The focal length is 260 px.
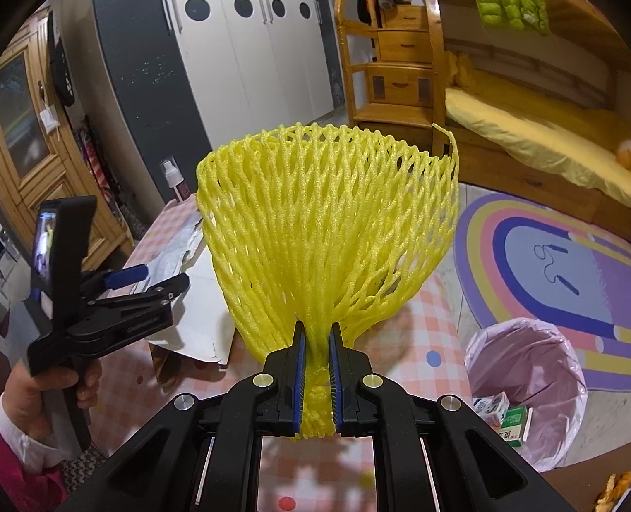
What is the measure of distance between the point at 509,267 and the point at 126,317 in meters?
0.986

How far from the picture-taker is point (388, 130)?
47.79 inches

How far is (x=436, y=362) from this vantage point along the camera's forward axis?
7.01 inches

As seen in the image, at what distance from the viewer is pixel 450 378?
0.555ft

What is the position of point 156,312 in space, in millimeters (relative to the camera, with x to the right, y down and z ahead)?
(-111, 38, 151)

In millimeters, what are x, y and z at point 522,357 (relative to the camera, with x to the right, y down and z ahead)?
(386, 182, 328)

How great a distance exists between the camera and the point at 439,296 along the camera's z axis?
23.6 centimetres

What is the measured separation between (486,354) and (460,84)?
189.8 centimetres

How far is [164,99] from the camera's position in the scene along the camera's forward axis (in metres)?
0.846

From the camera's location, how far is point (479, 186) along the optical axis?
1067mm

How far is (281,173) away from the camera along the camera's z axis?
0.375 feet

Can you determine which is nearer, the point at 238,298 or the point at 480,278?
the point at 238,298

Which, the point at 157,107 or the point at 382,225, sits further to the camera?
the point at 157,107

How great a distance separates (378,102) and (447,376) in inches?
62.65

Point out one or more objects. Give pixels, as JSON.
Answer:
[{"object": "pink sleeve", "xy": [11, 463]}, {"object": "yellow foam net", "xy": [330, 220]}]

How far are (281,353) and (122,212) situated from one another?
5.017 ft

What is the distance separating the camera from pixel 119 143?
847 millimetres

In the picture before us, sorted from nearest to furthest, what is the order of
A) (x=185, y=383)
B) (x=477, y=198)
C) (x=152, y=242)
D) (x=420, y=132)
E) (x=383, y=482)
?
(x=383, y=482), (x=185, y=383), (x=152, y=242), (x=477, y=198), (x=420, y=132)
